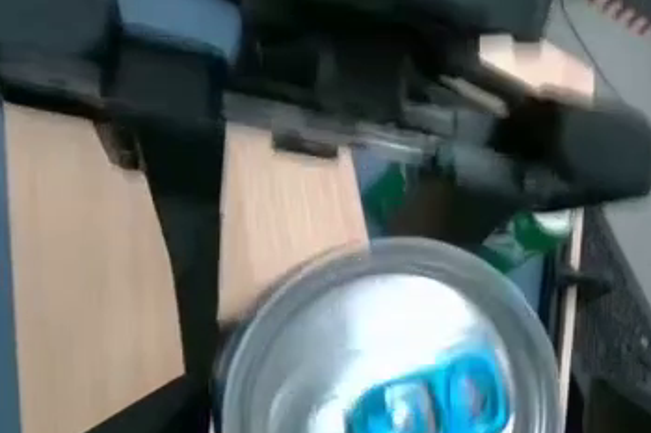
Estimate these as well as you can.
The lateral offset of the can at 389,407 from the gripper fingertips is 0.2in to the left.
